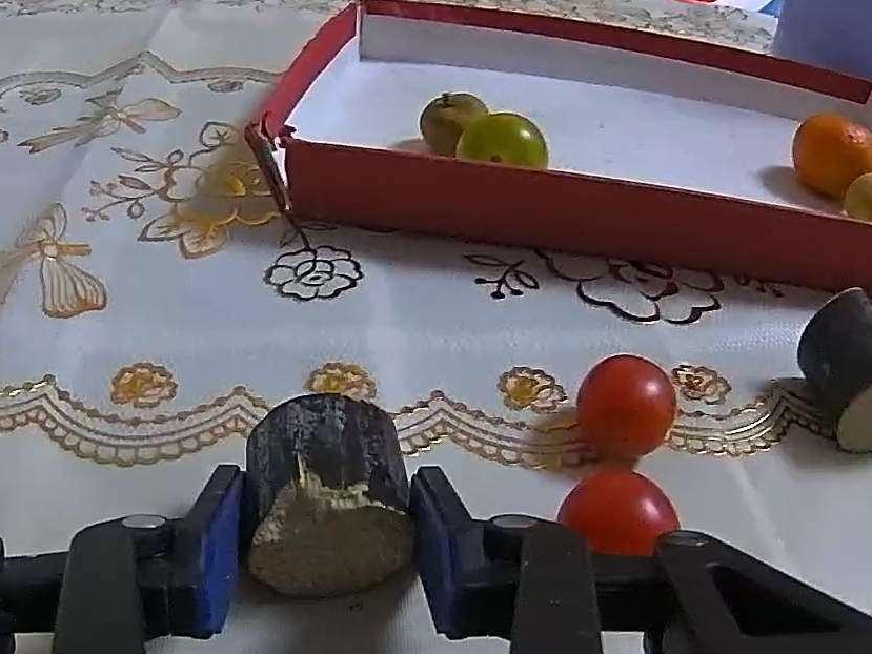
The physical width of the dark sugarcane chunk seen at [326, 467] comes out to twenty-nine millimetres.
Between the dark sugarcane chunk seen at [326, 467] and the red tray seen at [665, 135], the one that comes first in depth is the dark sugarcane chunk.
